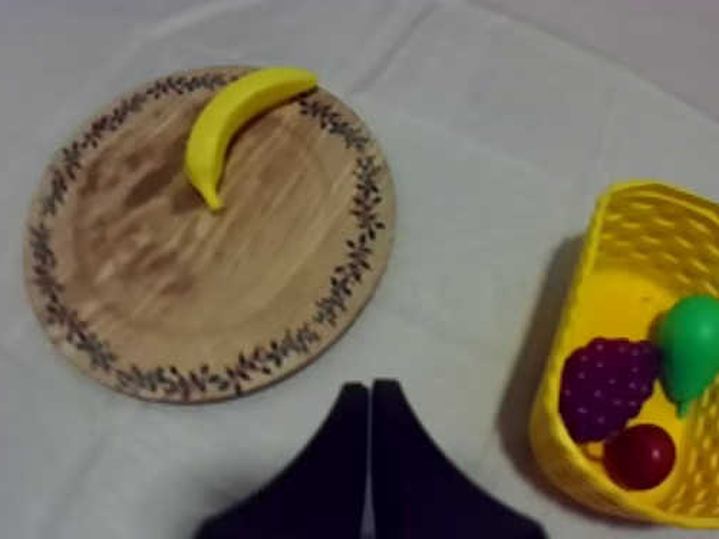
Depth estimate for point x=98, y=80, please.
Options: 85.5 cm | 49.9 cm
49.9 cm
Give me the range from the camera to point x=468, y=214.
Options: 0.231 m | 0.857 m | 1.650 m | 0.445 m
0.445 m
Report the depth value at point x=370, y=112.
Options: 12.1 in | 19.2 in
19.2 in
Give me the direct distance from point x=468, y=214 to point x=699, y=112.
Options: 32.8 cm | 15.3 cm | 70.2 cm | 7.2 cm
32.8 cm
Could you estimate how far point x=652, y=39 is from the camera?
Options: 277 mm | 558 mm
558 mm
